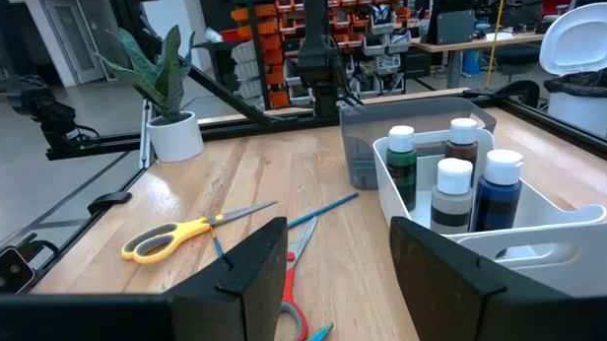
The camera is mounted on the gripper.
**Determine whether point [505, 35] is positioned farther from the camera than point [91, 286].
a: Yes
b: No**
a

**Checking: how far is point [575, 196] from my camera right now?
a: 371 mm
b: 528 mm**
a

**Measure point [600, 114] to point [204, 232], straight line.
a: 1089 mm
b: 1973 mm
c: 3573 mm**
b

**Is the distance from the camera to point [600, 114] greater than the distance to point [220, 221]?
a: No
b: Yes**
b

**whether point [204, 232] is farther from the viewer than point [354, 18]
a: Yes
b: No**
b

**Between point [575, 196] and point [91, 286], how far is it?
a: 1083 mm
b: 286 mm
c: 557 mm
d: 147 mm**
c

